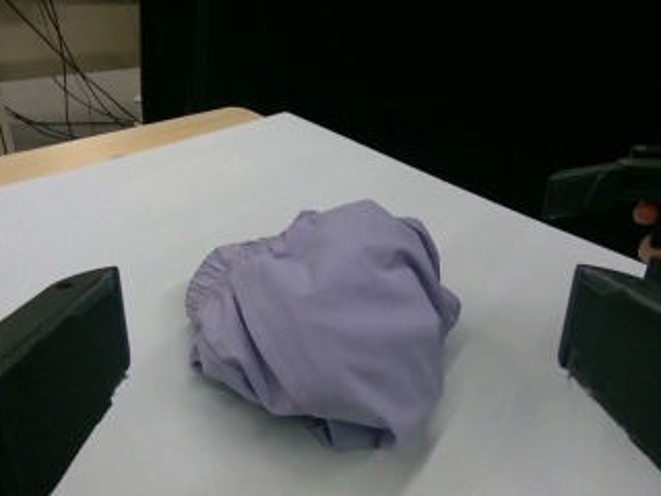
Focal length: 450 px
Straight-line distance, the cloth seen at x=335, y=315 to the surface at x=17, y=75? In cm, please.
My estimate is 166.9 centimeters.
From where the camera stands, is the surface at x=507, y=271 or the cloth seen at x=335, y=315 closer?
The cloth seen at x=335, y=315 is closest.
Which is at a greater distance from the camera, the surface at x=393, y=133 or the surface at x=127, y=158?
My answer is the surface at x=393, y=133.
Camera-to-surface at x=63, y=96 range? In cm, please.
Roughly 209.7 centimeters.
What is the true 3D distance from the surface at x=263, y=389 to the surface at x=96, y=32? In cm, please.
170.9 centimeters or so.
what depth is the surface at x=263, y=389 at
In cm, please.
The surface at x=263, y=389 sits about 21.4 centimeters away.
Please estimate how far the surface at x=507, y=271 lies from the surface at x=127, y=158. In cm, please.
Around 39.1 centimeters.
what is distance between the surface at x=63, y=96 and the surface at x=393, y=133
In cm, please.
Approximately 186.1 centimeters.
